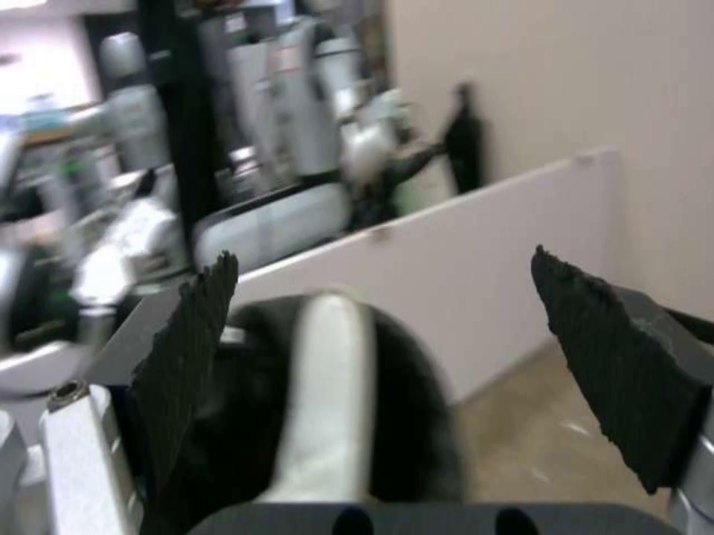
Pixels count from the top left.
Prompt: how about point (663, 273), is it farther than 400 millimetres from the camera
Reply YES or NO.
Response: YES

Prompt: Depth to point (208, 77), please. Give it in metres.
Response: 1.657

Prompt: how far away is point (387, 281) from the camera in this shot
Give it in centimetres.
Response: 77.1

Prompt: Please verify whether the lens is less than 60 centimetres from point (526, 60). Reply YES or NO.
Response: NO

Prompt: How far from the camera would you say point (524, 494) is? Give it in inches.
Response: 29.0

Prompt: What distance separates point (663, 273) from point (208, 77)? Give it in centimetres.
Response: 182.3

